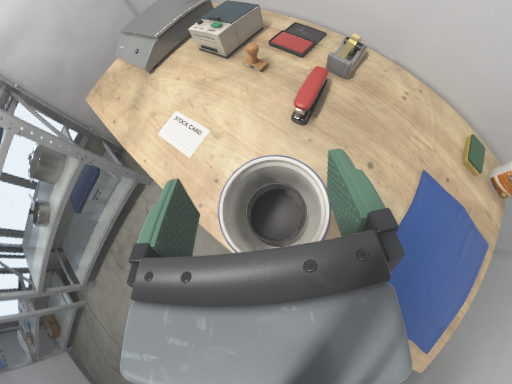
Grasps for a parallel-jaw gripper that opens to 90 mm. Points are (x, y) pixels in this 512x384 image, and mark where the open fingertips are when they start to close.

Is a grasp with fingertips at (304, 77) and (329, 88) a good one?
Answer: Yes

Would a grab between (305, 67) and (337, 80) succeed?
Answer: No

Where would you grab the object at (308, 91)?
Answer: [[299, 87], [324, 96]]

